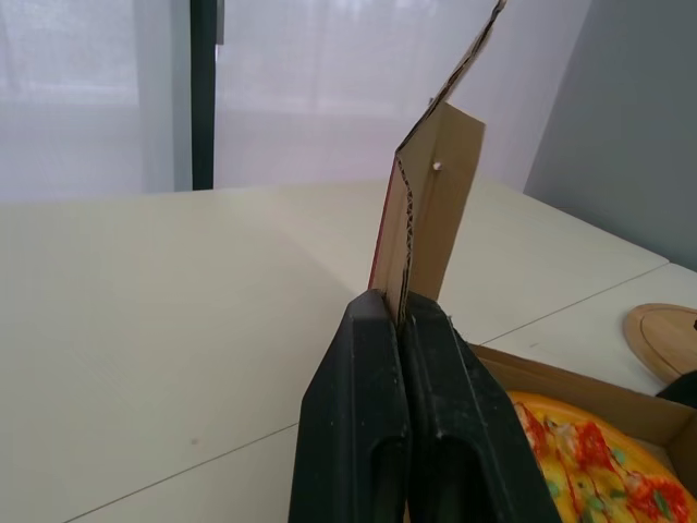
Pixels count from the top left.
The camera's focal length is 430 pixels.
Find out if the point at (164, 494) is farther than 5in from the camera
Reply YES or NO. YES
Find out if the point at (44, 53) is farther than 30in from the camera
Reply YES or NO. NO
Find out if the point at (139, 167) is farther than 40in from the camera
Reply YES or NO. NO
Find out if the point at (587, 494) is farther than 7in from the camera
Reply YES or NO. YES
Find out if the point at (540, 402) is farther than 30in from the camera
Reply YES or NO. NO
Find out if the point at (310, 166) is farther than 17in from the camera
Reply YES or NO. YES
